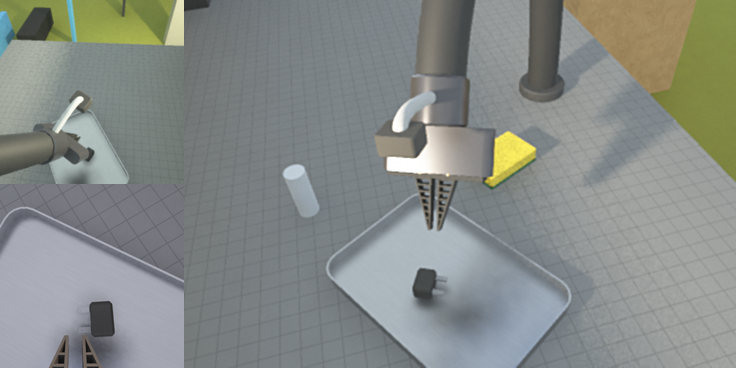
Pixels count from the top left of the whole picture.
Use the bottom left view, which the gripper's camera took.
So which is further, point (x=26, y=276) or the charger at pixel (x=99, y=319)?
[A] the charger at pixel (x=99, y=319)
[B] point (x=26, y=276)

[B]

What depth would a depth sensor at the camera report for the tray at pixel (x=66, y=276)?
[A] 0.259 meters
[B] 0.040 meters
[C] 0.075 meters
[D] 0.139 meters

[A]

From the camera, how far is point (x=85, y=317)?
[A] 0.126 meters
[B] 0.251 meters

[B]

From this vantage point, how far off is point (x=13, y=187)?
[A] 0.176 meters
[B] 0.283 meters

[B]

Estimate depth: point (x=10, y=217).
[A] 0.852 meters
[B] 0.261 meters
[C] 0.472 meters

[B]

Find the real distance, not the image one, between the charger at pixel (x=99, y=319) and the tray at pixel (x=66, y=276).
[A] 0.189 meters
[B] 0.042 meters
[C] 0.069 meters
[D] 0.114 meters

[C]

